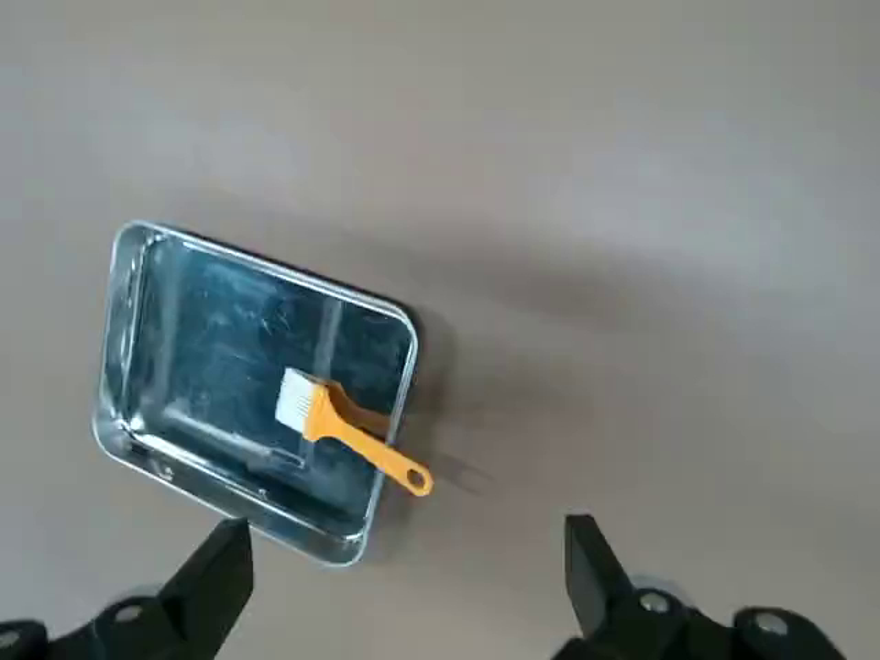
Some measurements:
Robot self-check: advance 50 centimeters in gripper direction; still short of the orange-handled brush located at x=304, y=409?
No
The orange-handled brush located at x=304, y=409 sideways from the fingers: how far? Report lengths in centimetres. No need to be exact.
10 centimeters left
